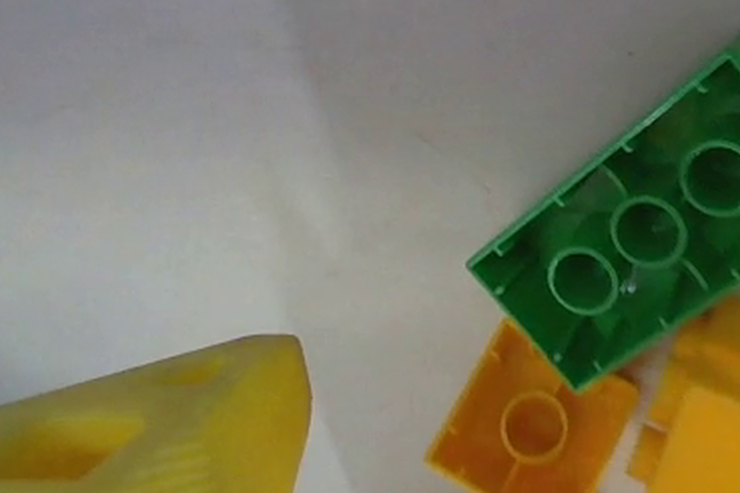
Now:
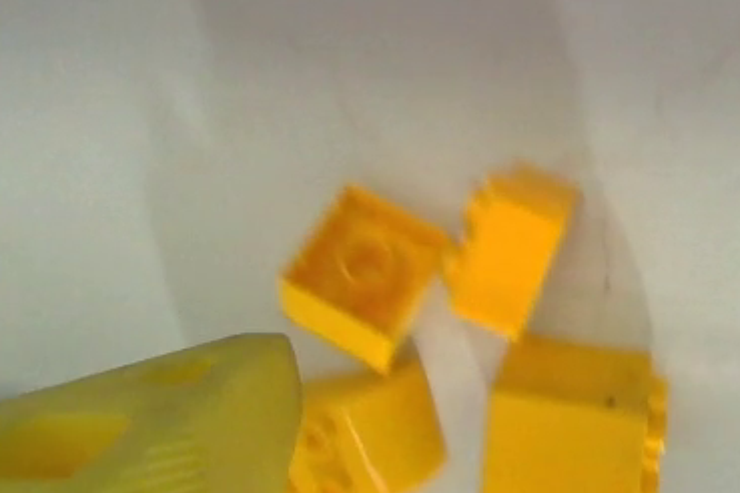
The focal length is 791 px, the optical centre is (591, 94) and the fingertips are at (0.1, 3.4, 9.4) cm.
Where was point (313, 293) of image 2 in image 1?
[470, 477]
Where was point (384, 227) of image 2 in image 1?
[553, 389]
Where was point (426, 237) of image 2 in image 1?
[609, 397]
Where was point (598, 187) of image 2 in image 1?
out of view
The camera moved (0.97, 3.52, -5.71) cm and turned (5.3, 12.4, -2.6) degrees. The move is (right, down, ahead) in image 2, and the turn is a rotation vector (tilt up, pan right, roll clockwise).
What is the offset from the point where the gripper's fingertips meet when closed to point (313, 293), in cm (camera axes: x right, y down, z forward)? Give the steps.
Match in image 1: (470, 477)
Lens distortion: small
Without the rotation = (470, 477) rotated by (-5.3, -12.4, 2.6) degrees = (252, 590)
Parallax in y = 590 - 293 = 297 px
Pixels from centre = 590 - 94 = 496 px
Depth = (focal length × move down - pixels from centre × move ahead) / parallax = (791 × 3.52 - 496 × (-5.71)) / 297 = (2784.32 - (-2832.16)) / 297 = 5616.48 / 297 = 18.9 cm
Right of the camera = (x - centre x) × depth / focal length = (313 - 591) × 18.9 / 791 = -6.6 cm
Down from the camera = (y - centre y) × depth / focal length = (293 - 94) × 18.9 / 791 = 4.8 cm
From the fingertips = (right, down, depth) - fingertips = (-6.6, 4.8, 18.9) - (0.1, 3.4, 9.4) = (-6.7, 1.4, 9.5) cm
Would closing now pinch that exact spot? no
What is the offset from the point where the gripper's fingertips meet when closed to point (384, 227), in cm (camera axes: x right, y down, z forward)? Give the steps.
Match in image 1: (553, 389)
Lens distortion: small
Without the rotation = (553, 389) rotated by (-5.3, -12.4, 2.6) degrees = (355, 483)
Parallax in y = 483 - 227 = 256 px
Pixels from centre = 483 - 94 = 389 px
Depth = (focal length × move down - pixels from centre × move ahead) / parallax = (791 × 3.52 - 389 × (-5.71)) / 256 = (2784.32 - (-2221.19)) / 256 = 5005.51 / 256 = 19.6 cm
Right of the camera = (x - centre x) × depth / focal length = (384 - 591) × 19.6 / 791 = -5.1 cm
Down from the camera = (y - centre y) × depth / focal length = (227 - 94) × 19.6 / 791 = 3.3 cm
From the fingertips = (right, down, depth) - fingertips = (-5.1, 3.3, 19.6) - (0.1, 3.4, 9.4) = (-5.2, -0.1, 10.2) cm
Would closing now pinch that exact spot? no
